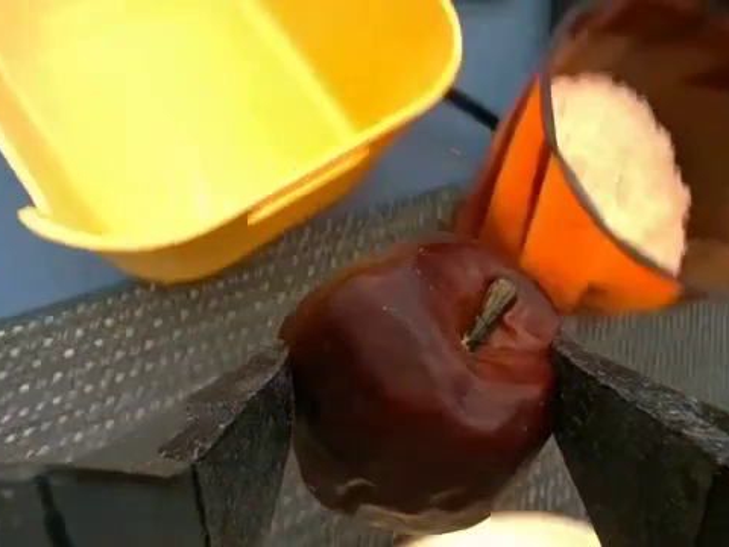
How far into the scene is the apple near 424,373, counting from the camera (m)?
Looking through the camera, the apple near 424,373 is about 0.087 m away.
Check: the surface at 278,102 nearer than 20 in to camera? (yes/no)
yes
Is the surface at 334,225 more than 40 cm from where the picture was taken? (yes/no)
no
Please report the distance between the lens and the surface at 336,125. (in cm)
The surface at 336,125 appears at a camera distance of 24.0 cm.
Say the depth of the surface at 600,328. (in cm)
The camera is separated from the surface at 600,328 by 25.2 cm.
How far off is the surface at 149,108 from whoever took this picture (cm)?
From the viewpoint of this photo, the surface at 149,108 is 21.9 cm away.
